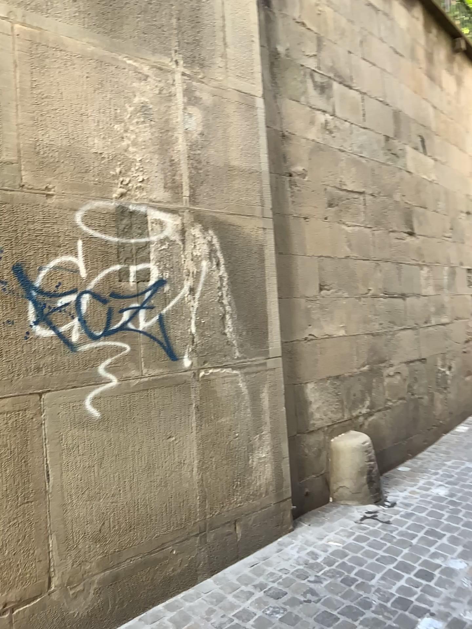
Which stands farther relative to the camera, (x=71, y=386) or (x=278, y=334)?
(x=278, y=334)

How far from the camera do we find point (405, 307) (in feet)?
15.7

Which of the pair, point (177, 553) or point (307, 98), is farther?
point (307, 98)

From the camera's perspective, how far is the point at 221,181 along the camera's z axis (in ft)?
10.1

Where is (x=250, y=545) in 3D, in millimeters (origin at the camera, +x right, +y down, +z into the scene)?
(82, 1388, 3129)

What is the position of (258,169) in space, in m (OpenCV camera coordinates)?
(0.13, -0.90, 3.31)

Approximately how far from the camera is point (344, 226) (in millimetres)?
4156

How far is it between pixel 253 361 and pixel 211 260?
0.68 m

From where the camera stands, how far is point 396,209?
15.7 ft

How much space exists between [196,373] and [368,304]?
6.52 ft

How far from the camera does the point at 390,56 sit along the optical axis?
4.86 meters

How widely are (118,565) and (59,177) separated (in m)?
1.89

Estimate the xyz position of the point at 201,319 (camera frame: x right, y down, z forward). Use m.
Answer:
(-0.20, 0.04, 2.95)

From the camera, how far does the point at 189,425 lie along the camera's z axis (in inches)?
113

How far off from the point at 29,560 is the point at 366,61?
4.41m

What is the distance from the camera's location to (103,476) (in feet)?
8.32

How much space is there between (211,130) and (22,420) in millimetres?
1885

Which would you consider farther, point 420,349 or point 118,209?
point 420,349

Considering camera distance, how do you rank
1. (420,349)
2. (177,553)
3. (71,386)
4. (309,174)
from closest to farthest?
1. (71,386)
2. (177,553)
3. (309,174)
4. (420,349)

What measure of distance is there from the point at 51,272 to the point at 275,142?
1.92 meters

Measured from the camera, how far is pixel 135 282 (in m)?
2.68

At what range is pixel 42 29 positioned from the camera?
241cm

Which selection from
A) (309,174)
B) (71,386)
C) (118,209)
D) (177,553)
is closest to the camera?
(71,386)
